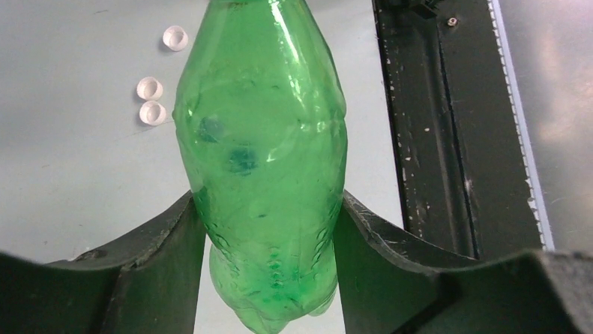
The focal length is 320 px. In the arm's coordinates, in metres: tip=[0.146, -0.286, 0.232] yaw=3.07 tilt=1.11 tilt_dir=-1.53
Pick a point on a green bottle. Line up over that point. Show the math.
Green bottle: at (260, 110)
Where the gripper would land: (272, 192)
Offset right in the image ≈ 0.013 m (measured in the arm's xy plane; from this camera angle, the point appears left of the landing spot)
Offset up in the image ≈ 0.014 m
Image right, in the arm's axes = (cos(yaw), sin(yaw)) = (cos(3.07), sin(3.07)) = (-0.997, 0.072)
Image up, in the arm's axes = (-sin(yaw), cos(yaw)) = (-0.072, -0.997)
Move = offset right × image right + offset up × image up = 0.013 × (-0.997, 0.072) + 0.014 × (-0.072, -0.997) = (-0.014, -0.013) m
New position = tip + move = (0.146, -0.286) + (-0.014, -0.013) = (0.132, -0.299) m
Distance to move = √((-0.014)² + (-0.013)²) = 0.019 m
Lined up to begin with (within 0.02 m)? 0.019 < 0.02, so yes
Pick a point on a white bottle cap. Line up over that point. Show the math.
White bottle cap: at (152, 114)
Where the gripper would land: (272, 192)
Offset right in the image ≈ -0.212 m
Offset up in the image ≈ 0.126 m
Image right, in the arm's axes = (cos(yaw), sin(yaw)) = (cos(3.07), sin(3.07)) = (-0.997, 0.072)
Image up, in the arm's axes = (-sin(yaw), cos(yaw)) = (-0.072, -0.997)
Move = offset right × image right + offset up × image up = -0.212 × (-0.997, 0.072) + 0.126 × (-0.072, -0.997) = (0.202, -0.141) m
New position = tip + move = (0.146, -0.286) + (0.202, -0.141) = (0.348, -0.427) m
Distance to move = √(0.202² + (-0.141)²) = 0.246 m
Lined up to begin with (within 0.02 m)? 0.246 ≥ 0.02, so no
